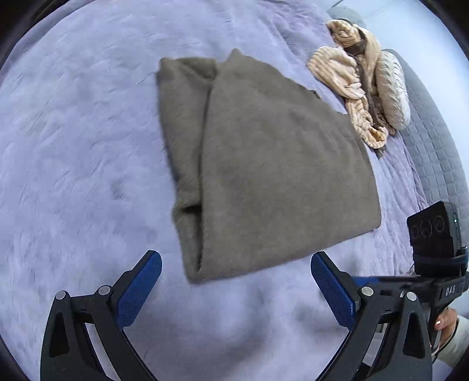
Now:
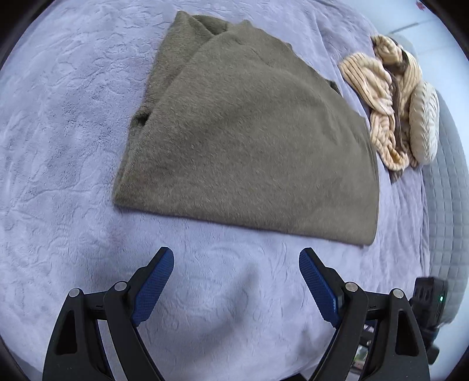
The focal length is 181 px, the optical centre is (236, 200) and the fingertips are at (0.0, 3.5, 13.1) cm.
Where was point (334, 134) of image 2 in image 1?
[332, 149]
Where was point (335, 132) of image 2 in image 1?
[333, 146]
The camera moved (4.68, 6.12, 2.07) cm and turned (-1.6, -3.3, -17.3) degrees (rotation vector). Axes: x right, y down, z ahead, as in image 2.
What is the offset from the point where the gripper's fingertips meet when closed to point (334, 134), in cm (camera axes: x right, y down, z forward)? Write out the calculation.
Match in image 1: (332, 149)
Lens distortion: too large to triangulate
Depth ≈ 23.2 cm
Right of the camera ≈ 14.9 cm
Down from the camera ≈ -10.0 cm
From the fingertips = (right, down, depth) − fingertips = (14.9, -10.0, 23.2) − (0.0, 3.5, 13.1) = (14.9, -13.5, 10.1) cm
Between the fingers? no
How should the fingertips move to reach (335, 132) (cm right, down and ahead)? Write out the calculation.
Match in image 1: (333, 146)
Lens distortion: too large to triangulate
Depth ≈ 23.6 cm
Right of the camera ≈ 15.4 cm
Down from the camera ≈ -10.5 cm
From the fingertips = (right, down, depth) − fingertips = (15.4, -10.5, 23.6) − (0.0, 3.5, 13.1) = (15.4, -14.0, 10.5) cm
Between the fingers? no
